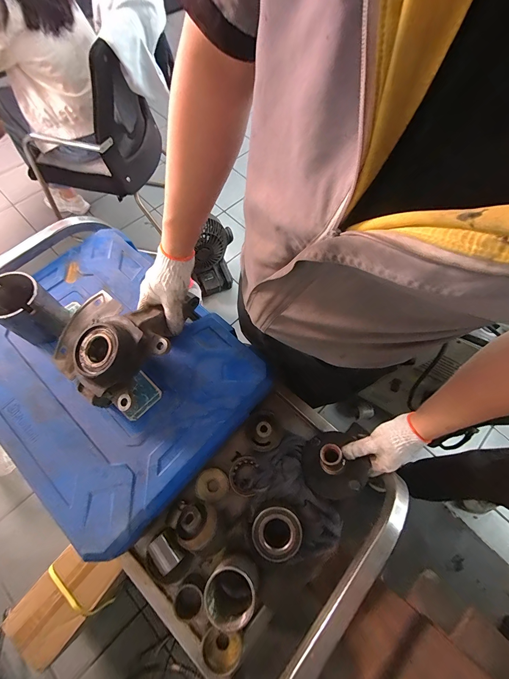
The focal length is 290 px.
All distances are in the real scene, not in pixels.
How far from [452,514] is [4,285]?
1.629 metres

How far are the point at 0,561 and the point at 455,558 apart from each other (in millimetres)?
1757

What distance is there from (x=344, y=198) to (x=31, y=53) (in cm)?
147.2

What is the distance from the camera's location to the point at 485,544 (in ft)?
3.831

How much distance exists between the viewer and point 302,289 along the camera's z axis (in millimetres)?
304

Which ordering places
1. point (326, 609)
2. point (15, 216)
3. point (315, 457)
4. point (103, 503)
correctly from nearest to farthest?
1. point (326, 609)
2. point (103, 503)
3. point (315, 457)
4. point (15, 216)

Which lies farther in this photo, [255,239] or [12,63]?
[12,63]

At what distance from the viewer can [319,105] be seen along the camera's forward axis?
0.182 meters

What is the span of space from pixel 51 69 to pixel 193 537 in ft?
5.073

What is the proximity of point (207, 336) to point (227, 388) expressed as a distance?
0.345ft

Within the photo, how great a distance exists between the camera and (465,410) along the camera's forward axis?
41.2 cm

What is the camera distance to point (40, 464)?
1.522ft

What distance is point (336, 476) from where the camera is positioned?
0.517 meters

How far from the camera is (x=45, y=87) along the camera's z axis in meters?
1.089

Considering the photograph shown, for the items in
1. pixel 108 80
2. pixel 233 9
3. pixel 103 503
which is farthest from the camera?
pixel 108 80

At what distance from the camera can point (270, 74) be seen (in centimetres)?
20.5

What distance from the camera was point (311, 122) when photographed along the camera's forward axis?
192 mm

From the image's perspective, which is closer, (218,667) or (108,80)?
(218,667)

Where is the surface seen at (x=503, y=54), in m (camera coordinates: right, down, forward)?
(0.114, -0.130, 0.133)

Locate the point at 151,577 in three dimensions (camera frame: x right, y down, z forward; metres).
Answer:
(-0.178, 0.414, 0.503)

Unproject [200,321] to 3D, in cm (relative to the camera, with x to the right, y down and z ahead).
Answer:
(-10.3, -3.4, 55.1)

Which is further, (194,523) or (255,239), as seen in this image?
(194,523)

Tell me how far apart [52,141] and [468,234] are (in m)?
1.670
